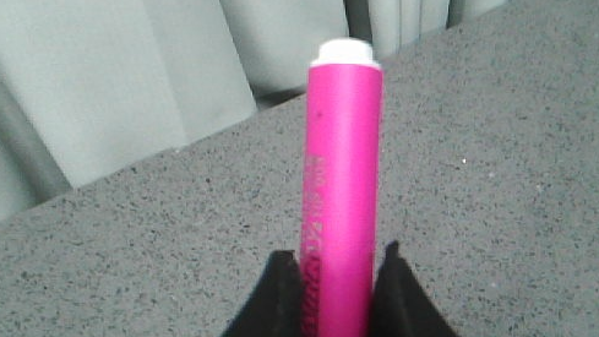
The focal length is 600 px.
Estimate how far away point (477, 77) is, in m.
0.438
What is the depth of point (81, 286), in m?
0.308
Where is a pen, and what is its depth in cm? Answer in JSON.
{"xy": [343, 188], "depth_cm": 10.1}
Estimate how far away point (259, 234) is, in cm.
33.2
